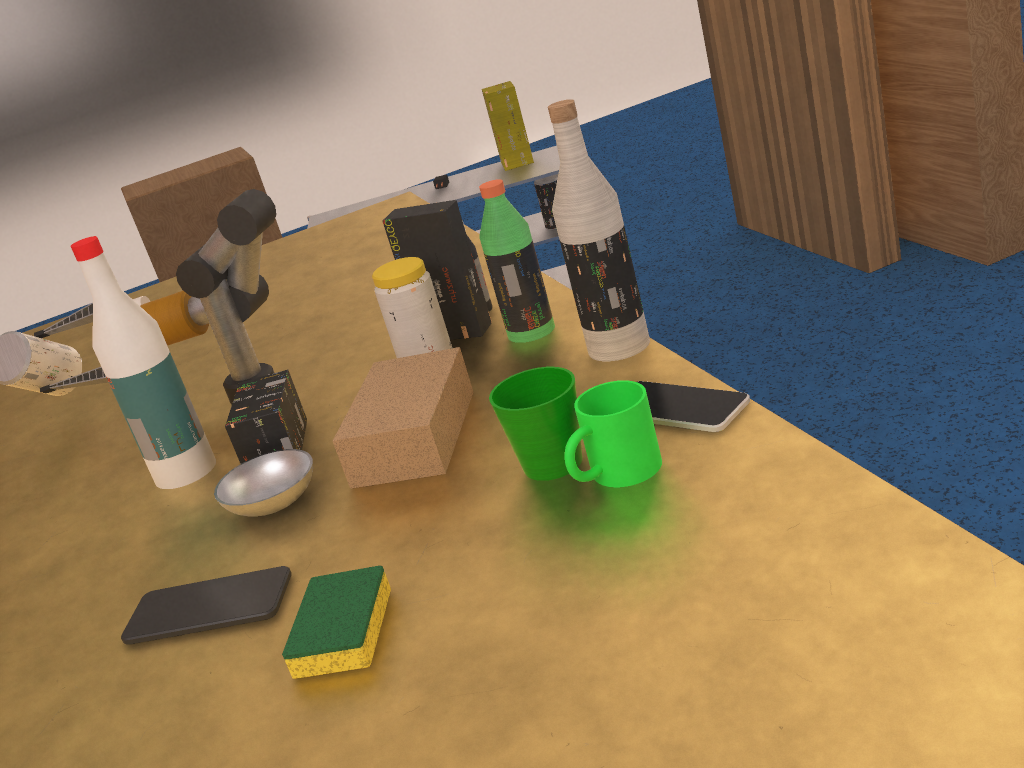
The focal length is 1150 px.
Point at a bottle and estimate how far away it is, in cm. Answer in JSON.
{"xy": [143, 377], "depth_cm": 130.1}
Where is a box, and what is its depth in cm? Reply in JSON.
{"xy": [266, 416], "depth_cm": 130.1}
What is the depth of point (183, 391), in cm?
134.6
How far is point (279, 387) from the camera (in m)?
1.361
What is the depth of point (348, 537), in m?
1.160
